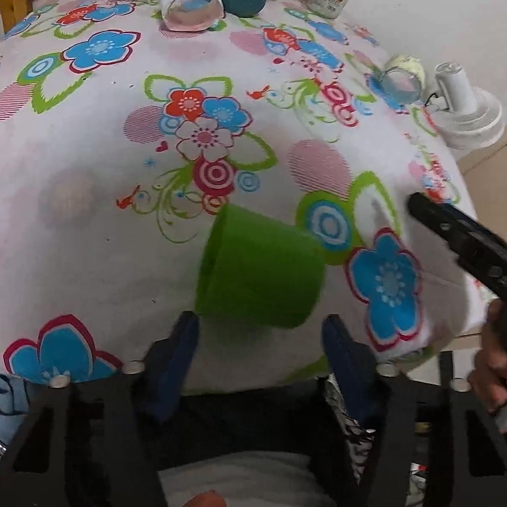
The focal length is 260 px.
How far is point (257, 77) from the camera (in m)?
0.214
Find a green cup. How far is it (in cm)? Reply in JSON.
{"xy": [262, 271], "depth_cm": 10.4}
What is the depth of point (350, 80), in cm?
27.6
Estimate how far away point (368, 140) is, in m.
0.235
